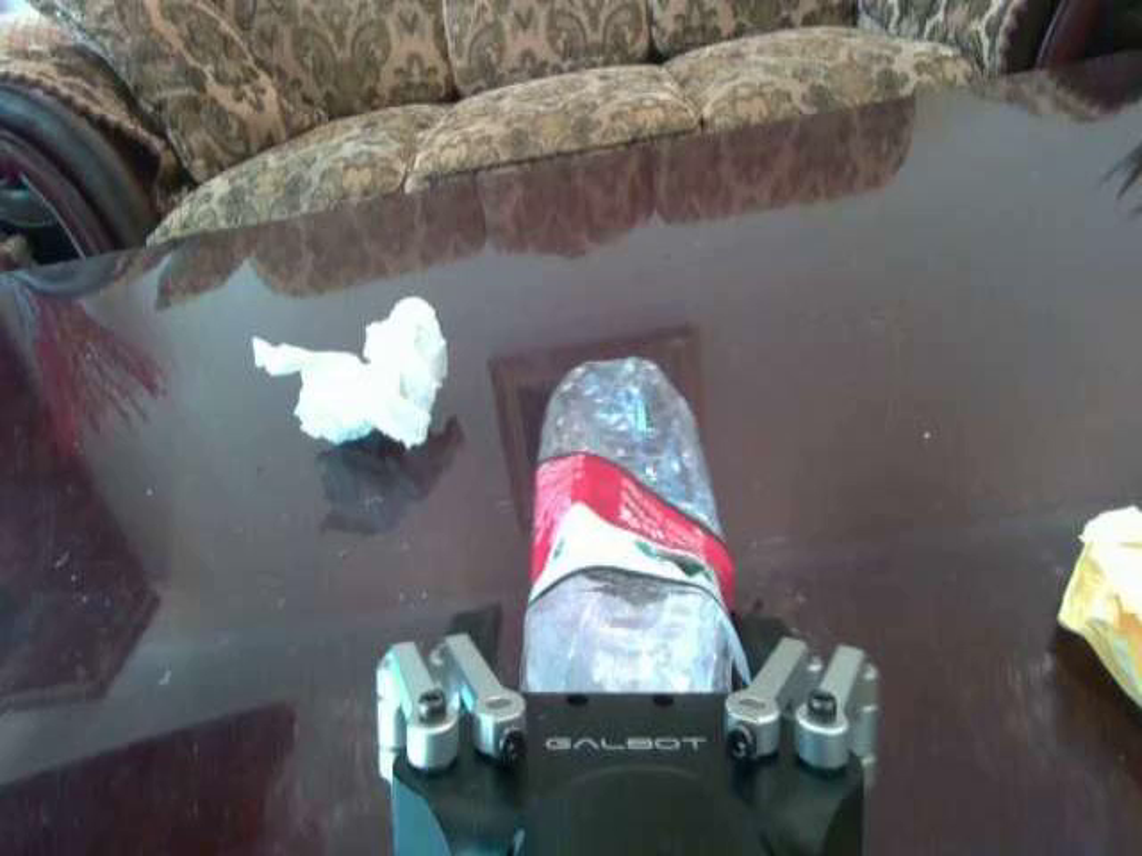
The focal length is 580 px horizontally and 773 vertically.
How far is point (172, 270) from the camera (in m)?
0.65
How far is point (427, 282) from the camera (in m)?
0.53
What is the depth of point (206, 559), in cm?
31.4
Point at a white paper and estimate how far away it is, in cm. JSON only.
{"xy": [386, 391], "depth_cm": 32.3}
